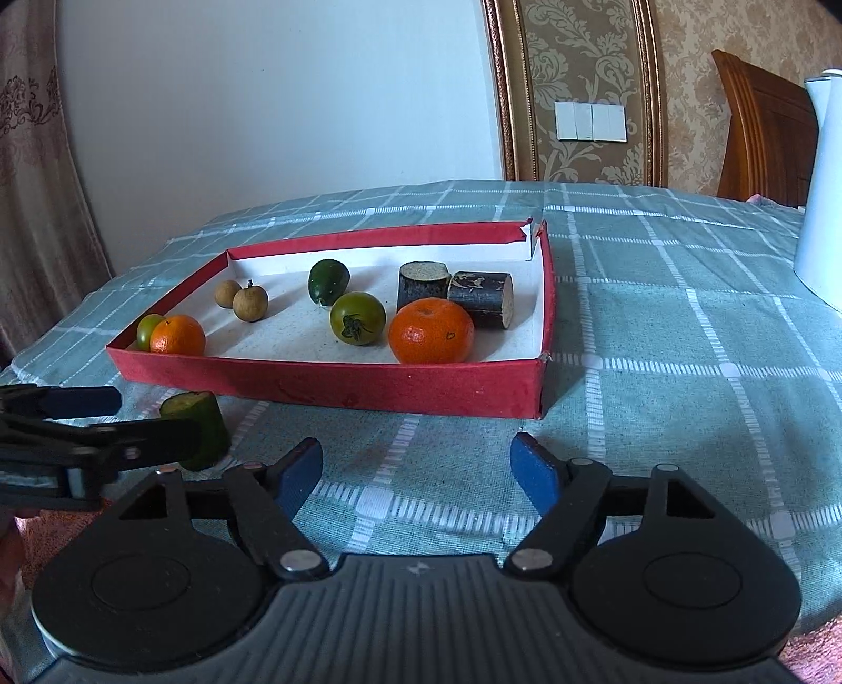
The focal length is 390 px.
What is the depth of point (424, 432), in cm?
18.5
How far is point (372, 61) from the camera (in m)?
0.729
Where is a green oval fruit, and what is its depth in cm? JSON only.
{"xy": [358, 317], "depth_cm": 23.3}
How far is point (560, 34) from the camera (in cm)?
60.4
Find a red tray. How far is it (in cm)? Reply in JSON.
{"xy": [501, 369], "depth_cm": 16.4}
